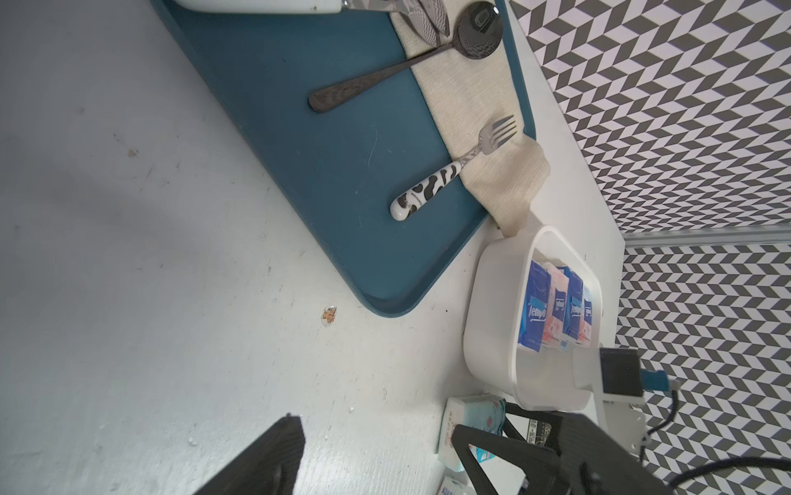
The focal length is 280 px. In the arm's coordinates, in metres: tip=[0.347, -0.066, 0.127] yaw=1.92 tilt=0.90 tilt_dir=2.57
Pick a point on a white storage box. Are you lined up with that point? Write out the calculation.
White storage box: at (487, 332)
Where the gripper would land, going straight down: (289, 351)
Offset right in the picture ≈ 0.164 m
Offset up in the picture ≈ -0.009 m (as if seen from straight overhead; perspective puts the point's pixel above the landing spot)
Picture right, in the arm's axes = (cos(yaw), sin(yaw)) = (cos(1.92), sin(1.92)) = (-0.342, 0.940)
Picture up, in the arm's axes = (-sin(yaw), cos(yaw)) = (-0.940, -0.342)
Move = offset right × picture right + offset up × picture up = 0.164 × (-0.342, 0.940) + (-0.009) × (-0.940, -0.342) = (-0.048, 0.157) m
New position = tip + move = (0.347, -0.066) + (-0.048, 0.157) = (0.299, 0.091) m
Length of the move = √((-0.048)² + 0.157²) = 0.164 m
Lined up (within 0.02 m)? 0.164 ≥ 0.02, so no
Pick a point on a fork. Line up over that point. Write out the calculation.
Fork: at (492, 136)
Where the gripper would land, going straight down: (289, 351)
Offset right in the picture ≈ 0.193 m
Offset up in the picture ≈ 0.176 m
Picture right, in the arm's axes = (cos(yaw), sin(yaw)) = (cos(1.92), sin(1.92)) = (-0.342, 0.940)
Picture up, in the arm's axes = (-sin(yaw), cos(yaw)) = (-0.940, -0.342)
Move = offset right × picture right + offset up × picture up = 0.193 × (-0.342, 0.940) + 0.176 × (-0.940, -0.342) = (-0.231, 0.121) m
New position = tip + move = (0.347, -0.066) + (-0.231, 0.121) = (0.116, 0.055) m
Length of the move = √((-0.231)² + 0.121²) = 0.261 m
Lined up before moving (within 0.02 m)? 0.261 ≥ 0.02, so no
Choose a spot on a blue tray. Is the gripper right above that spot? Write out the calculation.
Blue tray: at (344, 159)
Where the gripper would land, going straight down: (289, 351)
Offset right in the picture ≈ 0.032 m
Offset up in the picture ≈ 0.118 m
Picture right, in the arm's axes = (cos(yaw), sin(yaw)) = (cos(1.92), sin(1.92)) = (-0.342, 0.940)
Picture up, in the arm's axes = (-sin(yaw), cos(yaw)) = (-0.940, -0.342)
Move = offset right × picture right + offset up × picture up = 0.032 × (-0.342, 0.940) + 0.118 × (-0.940, -0.342) = (-0.122, -0.010) m
New position = tip + move = (0.347, -0.066) + (-0.122, -0.010) = (0.225, -0.076) m
Length of the move = √((-0.122)² + (-0.010)²) = 0.122 m
Lined up (within 0.02 m)? 0.122 ≥ 0.02, so no
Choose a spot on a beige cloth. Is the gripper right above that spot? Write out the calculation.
Beige cloth: at (468, 88)
Where the gripper would land, going straight down: (289, 351)
Offset right in the picture ≈ 0.153 m
Offset up in the picture ≈ 0.208 m
Picture right, in the arm's axes = (cos(yaw), sin(yaw)) = (cos(1.92), sin(1.92)) = (-0.342, 0.940)
Picture up, in the arm's axes = (-sin(yaw), cos(yaw)) = (-0.940, -0.342)
Move = offset right × picture right + offset up × picture up = 0.153 × (-0.342, 0.940) + 0.208 × (-0.940, -0.342) = (-0.248, 0.073) m
New position = tip + move = (0.347, -0.066) + (-0.248, 0.073) = (0.099, 0.007) m
Length of the move = √((-0.248)² + 0.073²) = 0.259 m
Lined up (within 0.02 m)? 0.259 ≥ 0.02, so no
